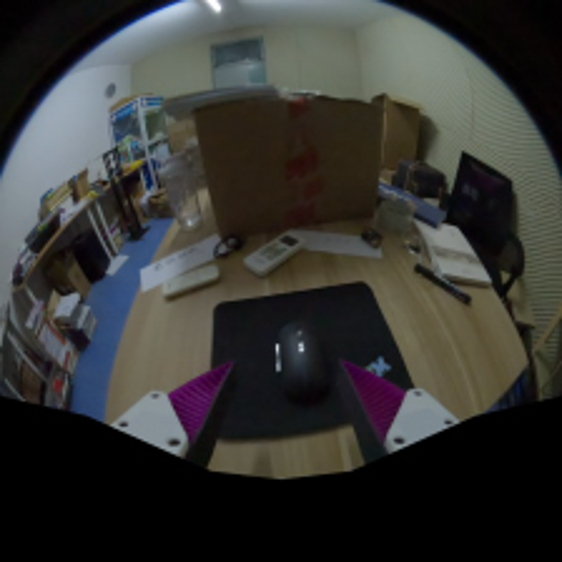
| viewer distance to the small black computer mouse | 0.211 m |
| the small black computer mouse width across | 0.048 m |
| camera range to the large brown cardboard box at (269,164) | 0.395 m |
